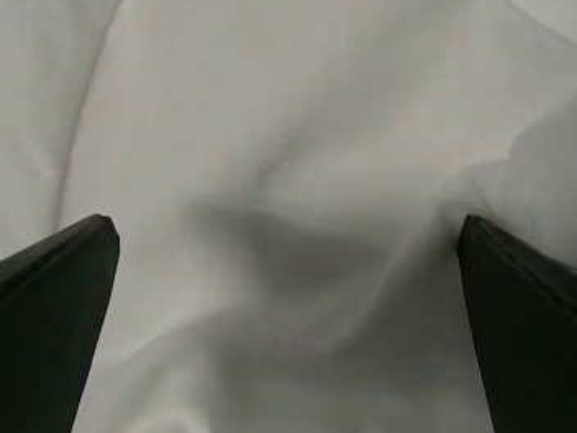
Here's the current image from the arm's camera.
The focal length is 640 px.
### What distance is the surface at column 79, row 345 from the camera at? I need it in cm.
About 13.1 cm.

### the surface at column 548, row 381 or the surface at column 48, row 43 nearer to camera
The surface at column 548, row 381.

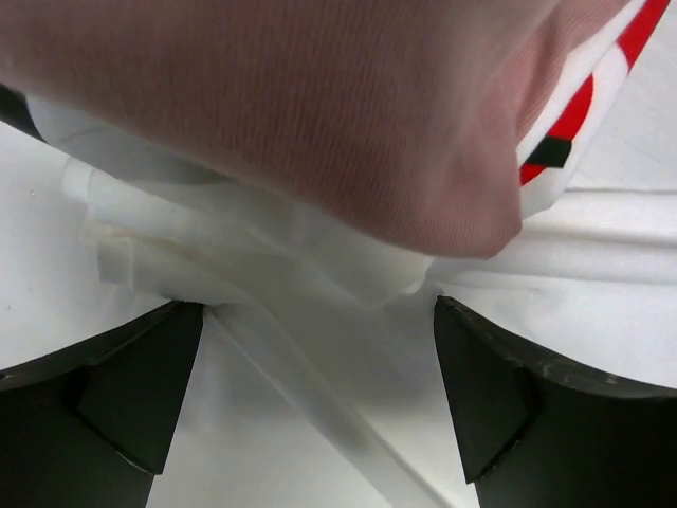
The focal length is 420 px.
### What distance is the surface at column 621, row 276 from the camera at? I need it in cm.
About 14.6 cm.

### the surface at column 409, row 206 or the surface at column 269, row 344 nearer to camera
The surface at column 409, row 206.

